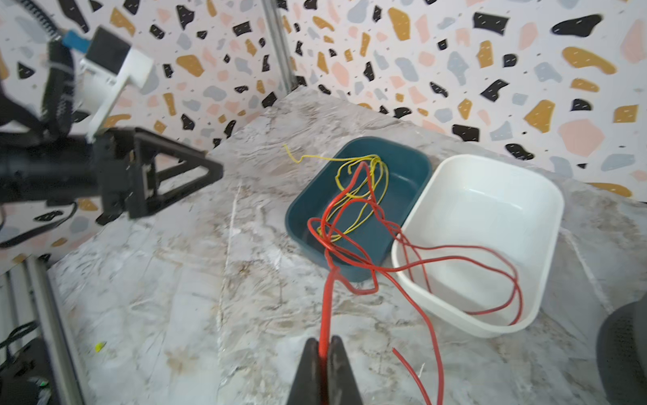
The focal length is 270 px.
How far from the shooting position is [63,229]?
1.921ft

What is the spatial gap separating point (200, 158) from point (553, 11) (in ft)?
1.610

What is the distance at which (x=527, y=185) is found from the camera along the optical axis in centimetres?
40.4

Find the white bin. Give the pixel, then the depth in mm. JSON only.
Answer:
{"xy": [554, 208], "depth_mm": 363}

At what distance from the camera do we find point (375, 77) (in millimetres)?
630

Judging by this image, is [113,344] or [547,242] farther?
[113,344]

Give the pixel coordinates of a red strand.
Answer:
(326,313)

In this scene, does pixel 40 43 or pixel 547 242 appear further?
pixel 40 43

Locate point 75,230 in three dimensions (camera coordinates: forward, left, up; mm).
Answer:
(600, 546, -56)

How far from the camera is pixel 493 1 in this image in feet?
1.323

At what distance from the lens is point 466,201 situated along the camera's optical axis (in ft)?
1.500

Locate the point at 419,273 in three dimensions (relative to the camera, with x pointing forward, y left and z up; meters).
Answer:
(0.400, -0.139, -0.096)

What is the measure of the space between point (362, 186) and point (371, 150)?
6.6 centimetres

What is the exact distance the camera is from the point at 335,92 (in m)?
0.750

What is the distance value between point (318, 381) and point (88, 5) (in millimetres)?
695

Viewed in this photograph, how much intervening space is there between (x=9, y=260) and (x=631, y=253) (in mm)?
1055

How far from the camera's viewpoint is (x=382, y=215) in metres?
0.461

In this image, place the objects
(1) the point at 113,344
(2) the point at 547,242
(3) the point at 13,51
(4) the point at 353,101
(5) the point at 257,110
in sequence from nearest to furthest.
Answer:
(2) the point at 547,242 < (1) the point at 113,344 < (3) the point at 13,51 < (4) the point at 353,101 < (5) the point at 257,110

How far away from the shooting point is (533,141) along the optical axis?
0.485 metres
